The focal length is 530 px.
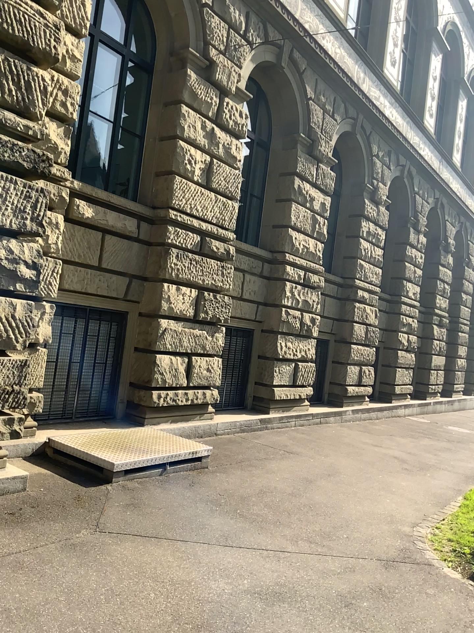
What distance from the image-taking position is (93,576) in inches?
129

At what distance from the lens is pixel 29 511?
4.04 m

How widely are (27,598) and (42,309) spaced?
250 cm

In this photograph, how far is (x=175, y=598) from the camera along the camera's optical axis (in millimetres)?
3131

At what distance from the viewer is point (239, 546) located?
156 inches

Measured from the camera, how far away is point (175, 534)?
4000mm

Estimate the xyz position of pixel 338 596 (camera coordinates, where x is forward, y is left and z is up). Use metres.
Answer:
(3.39, -0.66, -1.84)

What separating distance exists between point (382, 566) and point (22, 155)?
4.36m

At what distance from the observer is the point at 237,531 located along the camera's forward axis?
419 cm

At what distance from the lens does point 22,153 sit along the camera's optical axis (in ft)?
14.8

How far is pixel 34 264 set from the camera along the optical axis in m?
4.71

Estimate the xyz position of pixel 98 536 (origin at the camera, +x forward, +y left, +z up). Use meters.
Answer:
(3.81, 1.00, -1.64)

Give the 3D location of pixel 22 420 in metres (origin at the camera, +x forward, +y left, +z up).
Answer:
(4.72, 1.92, -0.99)

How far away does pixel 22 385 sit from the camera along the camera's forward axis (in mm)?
4609
